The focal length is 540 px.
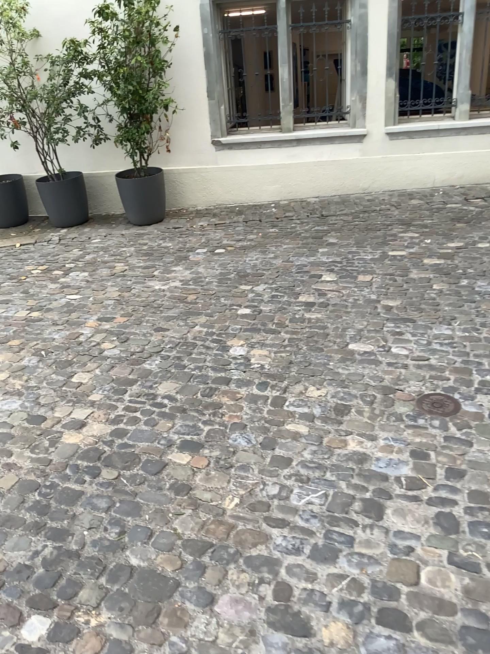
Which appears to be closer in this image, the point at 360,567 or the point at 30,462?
the point at 360,567

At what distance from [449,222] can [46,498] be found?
13.7ft

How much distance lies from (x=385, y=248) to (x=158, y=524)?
10.6 ft

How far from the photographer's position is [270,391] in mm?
2705

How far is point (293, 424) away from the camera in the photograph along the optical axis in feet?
7.99

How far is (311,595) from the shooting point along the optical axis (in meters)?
1.64

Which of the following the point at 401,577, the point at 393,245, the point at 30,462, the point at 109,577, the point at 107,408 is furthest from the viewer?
the point at 393,245

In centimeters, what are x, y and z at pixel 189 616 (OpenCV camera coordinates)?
(-16, 88, 162)

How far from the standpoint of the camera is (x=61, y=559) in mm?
1868

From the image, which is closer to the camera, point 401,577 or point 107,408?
point 401,577

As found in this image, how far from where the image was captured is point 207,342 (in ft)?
10.7

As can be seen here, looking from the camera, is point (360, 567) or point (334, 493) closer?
point (360, 567)

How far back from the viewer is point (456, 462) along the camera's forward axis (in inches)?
82.2

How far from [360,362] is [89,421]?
4.59 ft

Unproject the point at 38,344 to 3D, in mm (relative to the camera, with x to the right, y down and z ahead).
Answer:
(-1321, 161, 3488)

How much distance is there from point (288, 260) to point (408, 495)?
8.97 feet

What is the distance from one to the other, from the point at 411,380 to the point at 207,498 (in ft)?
3.85

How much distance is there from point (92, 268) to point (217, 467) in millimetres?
3123

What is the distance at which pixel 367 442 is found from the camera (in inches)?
88.9

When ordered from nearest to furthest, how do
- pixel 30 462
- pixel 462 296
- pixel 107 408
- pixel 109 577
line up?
pixel 109 577, pixel 30 462, pixel 107 408, pixel 462 296

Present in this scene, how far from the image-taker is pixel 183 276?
4.39m

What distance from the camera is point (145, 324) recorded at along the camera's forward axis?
360cm

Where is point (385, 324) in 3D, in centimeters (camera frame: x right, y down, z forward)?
(84, 3, 322)
